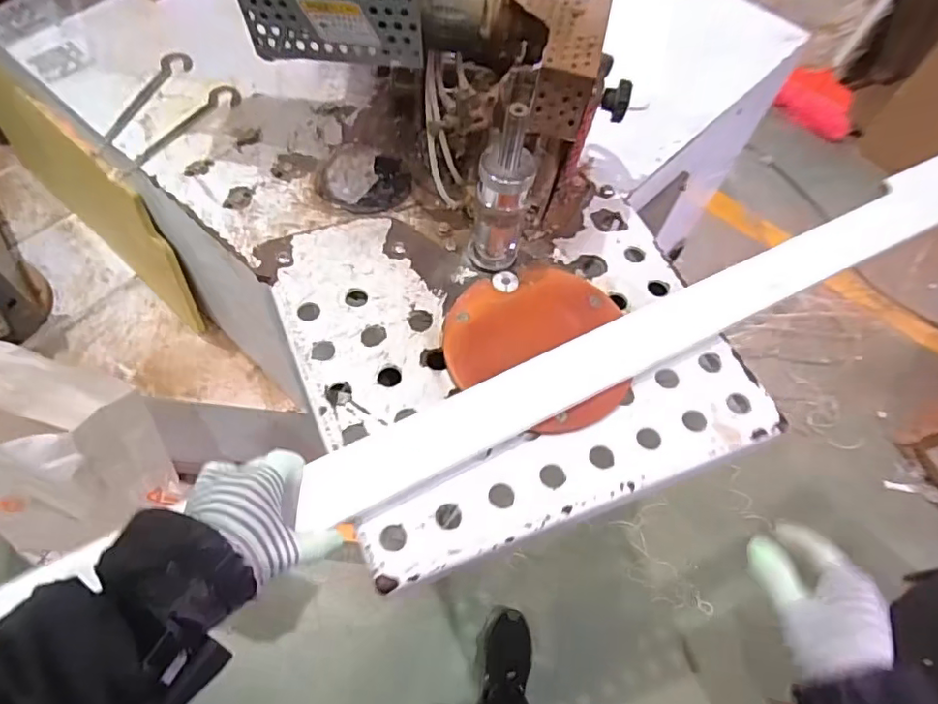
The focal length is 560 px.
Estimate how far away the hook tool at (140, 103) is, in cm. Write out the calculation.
Opposite edges: (103, 138), (189, 56)
Real size across the view ≈ 15.5 cm
Size in pixels = √((189 − 103)² + (138 − 56)²) = 119 px
Distance from the camera = focal length × real size ÷ size in pixels = 560 × 15.5 ÷ 119 = 72.9 cm
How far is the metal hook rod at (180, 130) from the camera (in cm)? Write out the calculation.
Opposite edges: (135, 158), (238, 90)
Real size across the view ≈ 15.8 cm
Size in pixels = √((238 − 135)² + (158 − 90)²) = 123 px
Distance from the camera = focal length × real size ÷ size in pixels = 560 × 15.8 ÷ 123 = 71.9 cm
